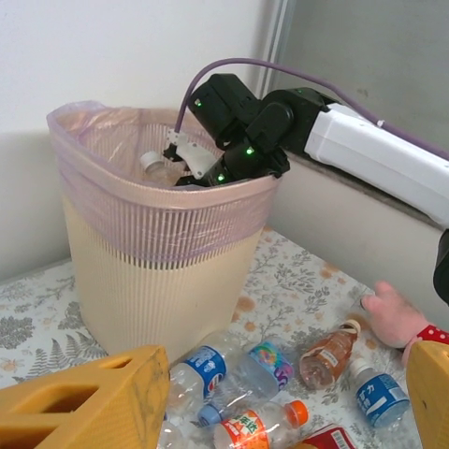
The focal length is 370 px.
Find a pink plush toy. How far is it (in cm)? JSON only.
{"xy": [397, 314], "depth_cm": 63.8}
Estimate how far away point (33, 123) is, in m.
0.553
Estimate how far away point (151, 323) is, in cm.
45.0
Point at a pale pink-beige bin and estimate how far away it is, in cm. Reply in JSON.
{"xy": [144, 271], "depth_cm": 40.2}
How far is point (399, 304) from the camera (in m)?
0.650
